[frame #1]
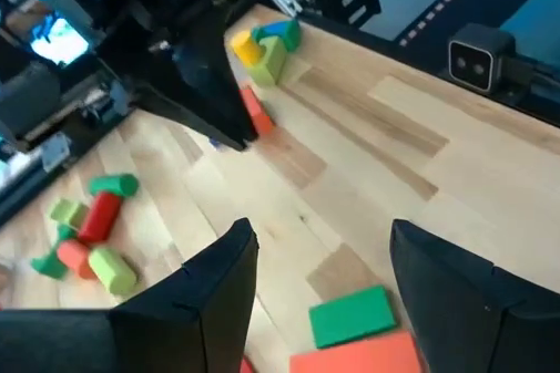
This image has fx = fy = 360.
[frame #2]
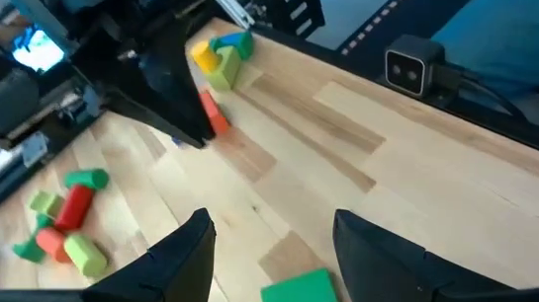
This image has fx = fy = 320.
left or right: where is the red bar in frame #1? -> Left
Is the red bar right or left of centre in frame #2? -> Left
